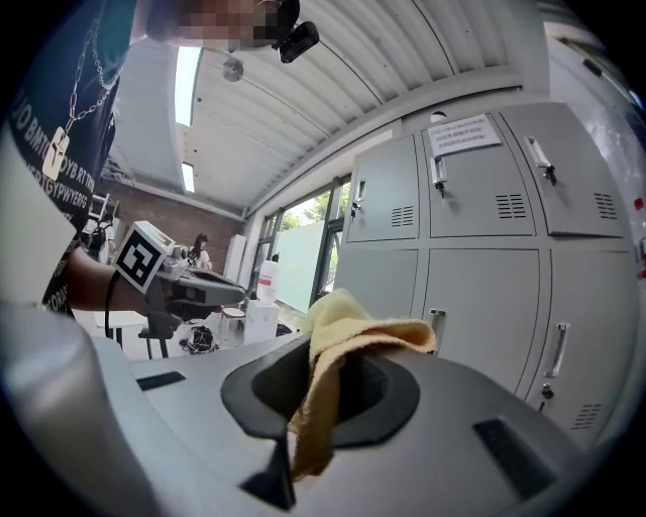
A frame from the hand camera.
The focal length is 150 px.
Need depth of the spot at (317,223) from the camera.
2.15m
So how far away from us is the spot at (344,206) in this picture?
1.84m
which is deeper the spot at (280,164) or the spot at (261,190)
The spot at (261,190)
Along the viewing direction, how far away is the spot at (280,237)?
3.05m
Give the depth of the spot at (259,218) relative to the camera.
3.85m
How far from the camera would you say the spot at (289,252) is?
2.61m
